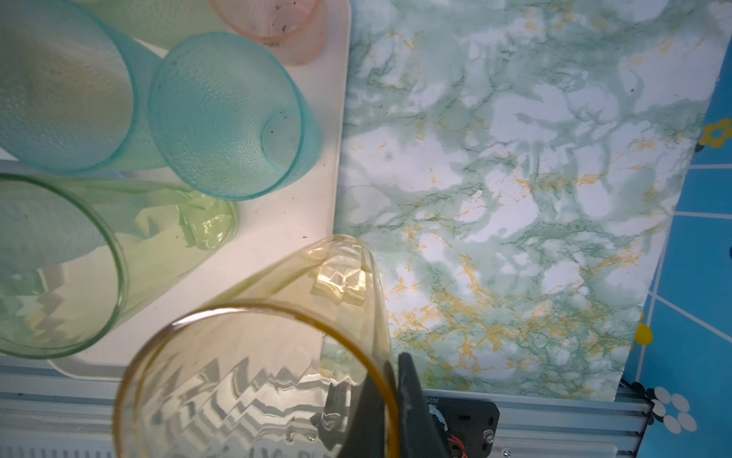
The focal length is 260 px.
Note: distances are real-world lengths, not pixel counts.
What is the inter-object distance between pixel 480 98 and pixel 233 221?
0.268 meters

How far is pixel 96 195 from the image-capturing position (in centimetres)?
12.5

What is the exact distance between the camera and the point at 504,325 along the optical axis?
0.999 feet

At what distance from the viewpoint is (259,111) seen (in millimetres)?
136

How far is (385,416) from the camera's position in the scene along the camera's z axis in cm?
6.6

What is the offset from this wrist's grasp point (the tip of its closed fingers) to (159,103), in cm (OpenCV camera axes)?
(-11.6, -10.7, 3.7)

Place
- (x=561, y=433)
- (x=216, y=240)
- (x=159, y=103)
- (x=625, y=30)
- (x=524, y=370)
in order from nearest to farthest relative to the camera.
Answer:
1. (x=159, y=103)
2. (x=216, y=240)
3. (x=625, y=30)
4. (x=524, y=370)
5. (x=561, y=433)

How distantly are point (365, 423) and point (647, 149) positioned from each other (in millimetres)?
387

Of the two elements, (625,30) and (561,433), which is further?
(561,433)

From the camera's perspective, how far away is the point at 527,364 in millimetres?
317

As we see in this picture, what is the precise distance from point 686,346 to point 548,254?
22.3cm

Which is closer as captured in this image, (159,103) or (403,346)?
(159,103)

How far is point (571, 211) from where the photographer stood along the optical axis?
0.288 m

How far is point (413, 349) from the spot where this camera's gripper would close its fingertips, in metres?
0.224

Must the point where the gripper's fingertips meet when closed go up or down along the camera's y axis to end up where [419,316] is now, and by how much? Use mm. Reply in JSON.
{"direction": "down", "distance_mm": 51}

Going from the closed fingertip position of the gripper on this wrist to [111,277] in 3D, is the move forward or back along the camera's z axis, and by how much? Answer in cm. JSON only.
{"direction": "forward", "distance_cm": 2.9}

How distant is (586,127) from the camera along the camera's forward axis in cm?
27.3

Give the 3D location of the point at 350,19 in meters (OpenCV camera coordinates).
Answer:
(-0.032, -0.167, 0.225)

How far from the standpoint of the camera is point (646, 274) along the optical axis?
0.311 metres

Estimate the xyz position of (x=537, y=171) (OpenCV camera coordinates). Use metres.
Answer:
(0.162, -0.050, 0.277)

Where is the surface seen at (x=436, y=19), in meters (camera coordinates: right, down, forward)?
(0.047, -0.179, 0.243)

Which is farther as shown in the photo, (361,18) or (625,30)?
(625,30)

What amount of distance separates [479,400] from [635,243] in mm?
257

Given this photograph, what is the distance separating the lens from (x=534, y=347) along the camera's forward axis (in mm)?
313

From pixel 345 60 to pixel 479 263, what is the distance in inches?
9.25

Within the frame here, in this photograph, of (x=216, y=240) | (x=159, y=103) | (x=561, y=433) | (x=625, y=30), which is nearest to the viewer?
(x=159, y=103)

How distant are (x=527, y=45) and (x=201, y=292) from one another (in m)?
0.401
